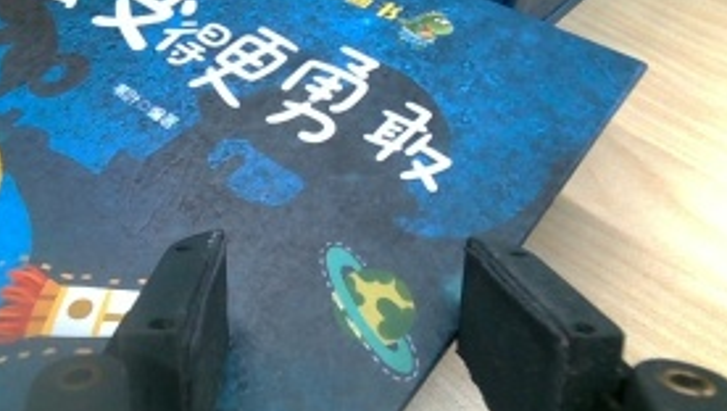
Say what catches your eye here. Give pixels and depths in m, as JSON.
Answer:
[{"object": "blue book", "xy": [135, 101], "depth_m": 0.137}]

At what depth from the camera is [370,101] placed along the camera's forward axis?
144 millimetres

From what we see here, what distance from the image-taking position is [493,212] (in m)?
0.118

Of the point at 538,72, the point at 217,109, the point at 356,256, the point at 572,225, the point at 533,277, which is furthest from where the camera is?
the point at 572,225

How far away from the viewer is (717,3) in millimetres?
254

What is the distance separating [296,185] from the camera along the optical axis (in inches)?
4.70

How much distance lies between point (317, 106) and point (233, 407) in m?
0.079

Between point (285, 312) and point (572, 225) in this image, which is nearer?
point (285, 312)

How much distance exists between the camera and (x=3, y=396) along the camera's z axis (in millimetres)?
82

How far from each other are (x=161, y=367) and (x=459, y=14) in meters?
0.144

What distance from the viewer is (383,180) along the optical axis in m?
0.123

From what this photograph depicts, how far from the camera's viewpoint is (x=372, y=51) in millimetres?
161

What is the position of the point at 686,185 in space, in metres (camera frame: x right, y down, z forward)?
(0.103, -0.006, 0.198)

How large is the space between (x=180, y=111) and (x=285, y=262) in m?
0.054

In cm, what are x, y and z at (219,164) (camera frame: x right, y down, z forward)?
(-3.1, -0.9, 12.2)

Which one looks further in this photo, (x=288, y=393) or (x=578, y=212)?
(x=578, y=212)

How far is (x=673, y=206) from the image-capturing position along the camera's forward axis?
19.2 centimetres

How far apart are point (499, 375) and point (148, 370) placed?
0.050 metres
